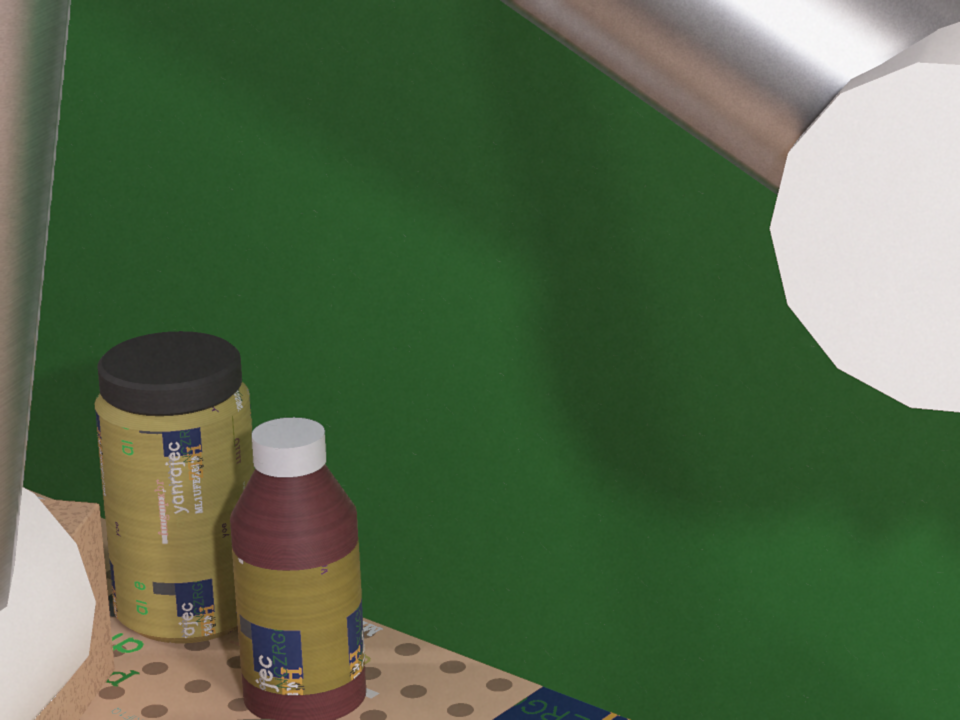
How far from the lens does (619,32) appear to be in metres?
0.747

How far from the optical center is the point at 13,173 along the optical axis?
81.9cm

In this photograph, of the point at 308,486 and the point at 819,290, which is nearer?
the point at 819,290

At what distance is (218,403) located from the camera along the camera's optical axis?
3.992 ft

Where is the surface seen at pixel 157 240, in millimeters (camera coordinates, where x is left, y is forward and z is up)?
(172, 1502, 64)

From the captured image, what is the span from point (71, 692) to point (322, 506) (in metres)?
0.136

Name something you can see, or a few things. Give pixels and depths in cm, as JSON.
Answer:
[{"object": "bottle", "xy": [297, 580], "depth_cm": 116.0}]

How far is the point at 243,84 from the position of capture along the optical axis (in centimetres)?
141.9

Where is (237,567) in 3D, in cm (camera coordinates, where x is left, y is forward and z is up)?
(10.1, 117.3, -8.6)

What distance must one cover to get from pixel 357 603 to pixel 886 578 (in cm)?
24.4

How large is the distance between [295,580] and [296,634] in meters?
0.025

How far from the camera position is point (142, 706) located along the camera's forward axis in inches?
47.48

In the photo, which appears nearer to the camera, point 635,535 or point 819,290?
point 819,290

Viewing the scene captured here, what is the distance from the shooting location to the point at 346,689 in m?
1.190

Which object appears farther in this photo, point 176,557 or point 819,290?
point 176,557

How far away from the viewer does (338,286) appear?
4.668ft

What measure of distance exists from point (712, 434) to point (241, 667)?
0.249m

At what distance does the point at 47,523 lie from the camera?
0.944 meters
